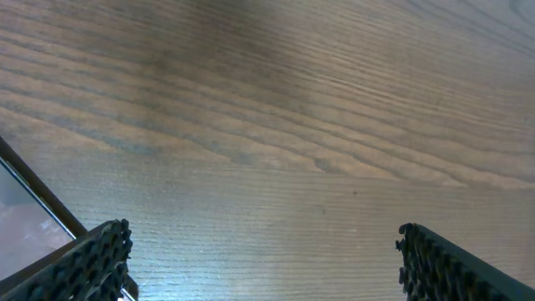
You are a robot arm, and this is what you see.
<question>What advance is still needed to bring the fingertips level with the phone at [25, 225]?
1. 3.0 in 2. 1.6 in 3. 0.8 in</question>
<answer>1</answer>
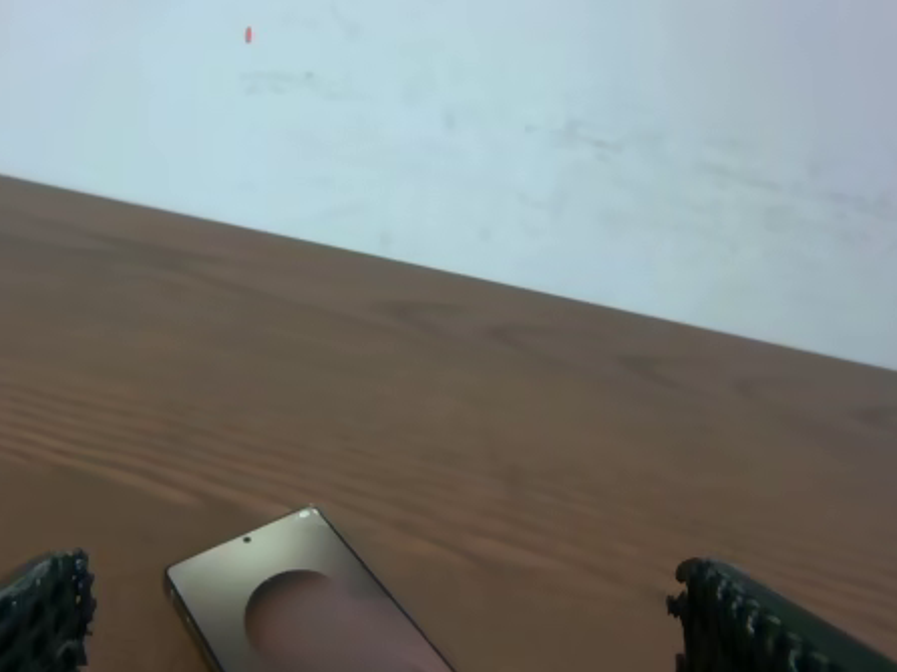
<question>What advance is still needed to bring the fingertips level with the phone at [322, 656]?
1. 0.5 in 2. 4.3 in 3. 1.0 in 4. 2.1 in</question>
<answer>2</answer>
